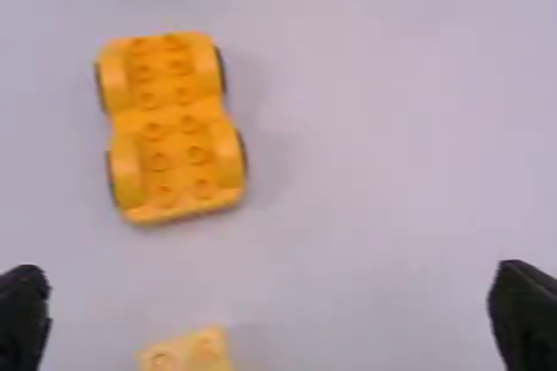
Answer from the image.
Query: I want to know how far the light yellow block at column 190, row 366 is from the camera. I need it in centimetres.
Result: The distance from the camera to the light yellow block at column 190, row 366 is 16.9 centimetres.
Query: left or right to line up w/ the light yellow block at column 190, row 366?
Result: Aligning the TCP with the light yellow block at column 190, row 366 requires a shift to the left.
